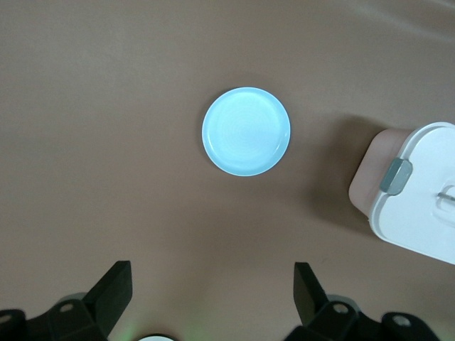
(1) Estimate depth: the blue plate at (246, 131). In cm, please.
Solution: 58.8 centimeters.
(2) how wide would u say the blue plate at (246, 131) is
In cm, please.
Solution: 18.8 centimeters.
